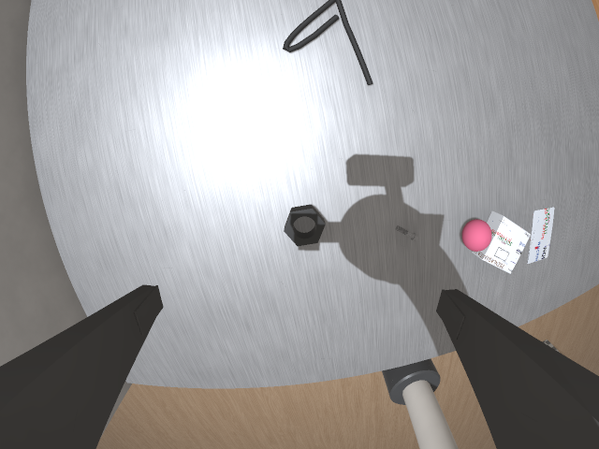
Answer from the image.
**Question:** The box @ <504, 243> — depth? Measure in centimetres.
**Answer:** 28.5

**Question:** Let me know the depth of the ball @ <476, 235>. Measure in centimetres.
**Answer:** 27.4

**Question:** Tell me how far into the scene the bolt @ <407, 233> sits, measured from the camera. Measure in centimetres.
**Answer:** 30.3

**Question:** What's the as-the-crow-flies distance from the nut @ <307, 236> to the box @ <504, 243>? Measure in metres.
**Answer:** 0.253

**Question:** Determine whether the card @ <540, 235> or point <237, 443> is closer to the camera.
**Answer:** card @ <540, 235>

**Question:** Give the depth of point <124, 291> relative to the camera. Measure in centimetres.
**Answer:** 33.9

